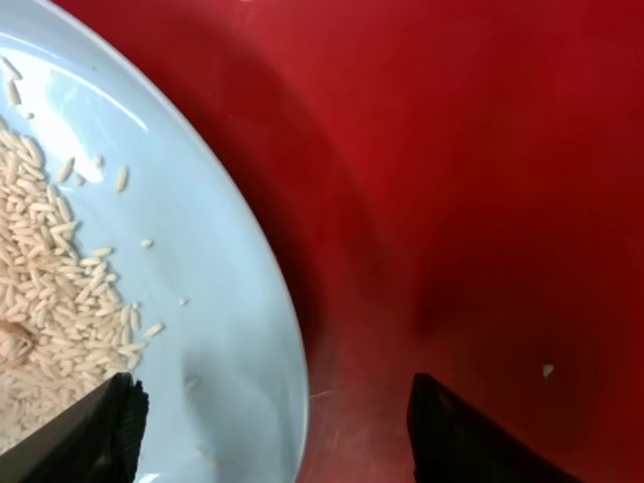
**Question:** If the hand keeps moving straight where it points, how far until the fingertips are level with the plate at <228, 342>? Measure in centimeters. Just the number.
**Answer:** 1.8

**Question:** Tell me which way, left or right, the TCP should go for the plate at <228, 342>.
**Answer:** left

